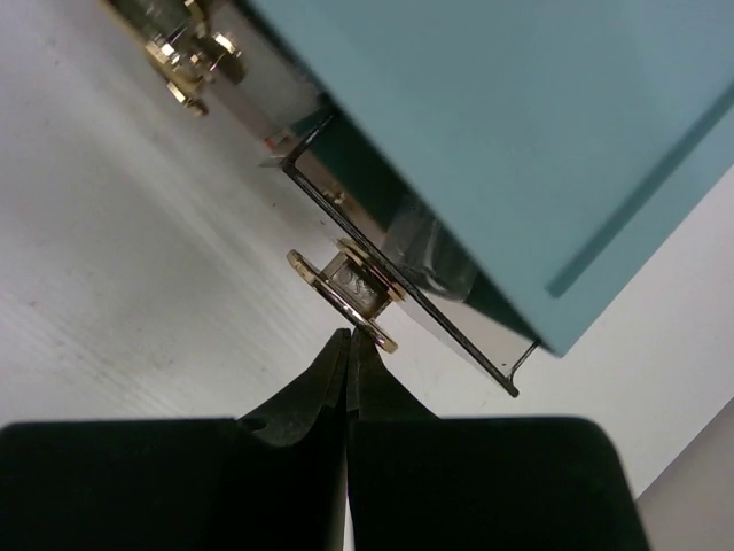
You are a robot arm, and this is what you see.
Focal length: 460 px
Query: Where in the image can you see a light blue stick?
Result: No light blue stick in view, so I can't say.
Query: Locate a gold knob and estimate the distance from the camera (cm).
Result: (344, 293), 13.5 centimeters
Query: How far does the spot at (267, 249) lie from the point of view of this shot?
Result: Estimated at 23.2 centimeters.
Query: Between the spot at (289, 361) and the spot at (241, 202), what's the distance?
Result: About 8.9 centimeters, straight-line.
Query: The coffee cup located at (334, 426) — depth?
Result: I don't see the coffee cup anywhere in the frame.
